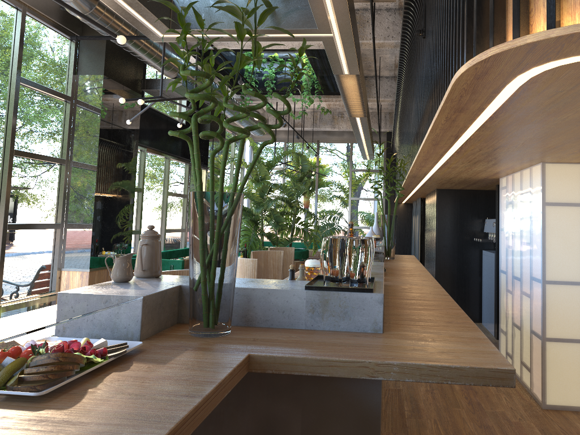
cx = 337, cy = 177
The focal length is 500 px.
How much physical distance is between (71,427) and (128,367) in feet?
1.34

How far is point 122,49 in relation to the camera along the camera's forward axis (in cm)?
698

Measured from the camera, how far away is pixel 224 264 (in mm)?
1804

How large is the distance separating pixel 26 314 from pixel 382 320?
119 cm

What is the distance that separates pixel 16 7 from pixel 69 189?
2222mm

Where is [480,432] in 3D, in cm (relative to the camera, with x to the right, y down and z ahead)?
(102, 183, 360)

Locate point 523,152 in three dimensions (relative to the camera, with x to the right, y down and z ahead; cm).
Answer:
(137, -19, 372)

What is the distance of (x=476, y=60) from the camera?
1708mm

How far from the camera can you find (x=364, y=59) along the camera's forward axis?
921 cm

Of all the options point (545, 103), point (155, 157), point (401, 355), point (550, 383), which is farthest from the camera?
point (155, 157)

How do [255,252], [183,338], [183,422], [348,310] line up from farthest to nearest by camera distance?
[255,252] > [348,310] > [183,338] > [183,422]

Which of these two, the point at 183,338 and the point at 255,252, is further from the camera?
the point at 255,252

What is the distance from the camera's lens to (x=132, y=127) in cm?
729

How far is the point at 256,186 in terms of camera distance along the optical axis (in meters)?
10.3

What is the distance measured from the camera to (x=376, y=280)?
240 cm

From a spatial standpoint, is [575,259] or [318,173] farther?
[318,173]

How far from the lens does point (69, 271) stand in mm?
6328

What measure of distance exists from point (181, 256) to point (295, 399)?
835cm

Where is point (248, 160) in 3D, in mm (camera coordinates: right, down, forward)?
(-2566, -481, 14486)

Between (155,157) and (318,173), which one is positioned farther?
(318,173)

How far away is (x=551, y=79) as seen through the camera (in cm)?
187

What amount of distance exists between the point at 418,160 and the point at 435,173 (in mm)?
1194

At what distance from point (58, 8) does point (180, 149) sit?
3.95 metres
